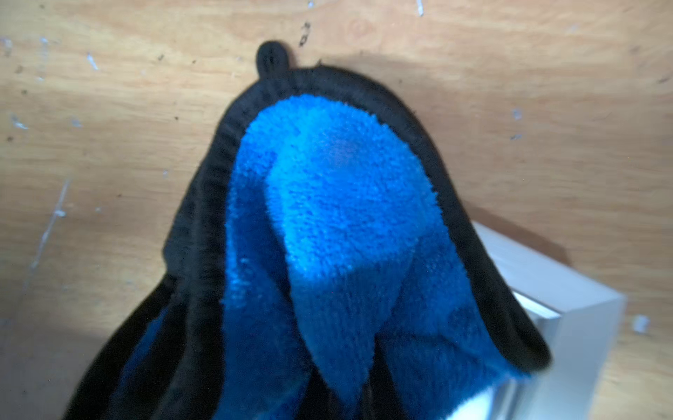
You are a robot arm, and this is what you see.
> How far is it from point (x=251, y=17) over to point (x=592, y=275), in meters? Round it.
0.21 meters
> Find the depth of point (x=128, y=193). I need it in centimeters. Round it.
12 centimeters
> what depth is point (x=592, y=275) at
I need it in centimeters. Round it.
11 centimeters
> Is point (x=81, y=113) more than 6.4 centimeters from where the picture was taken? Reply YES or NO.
YES
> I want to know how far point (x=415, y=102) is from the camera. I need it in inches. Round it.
5 inches
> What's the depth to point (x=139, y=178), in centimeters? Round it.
12 centimeters
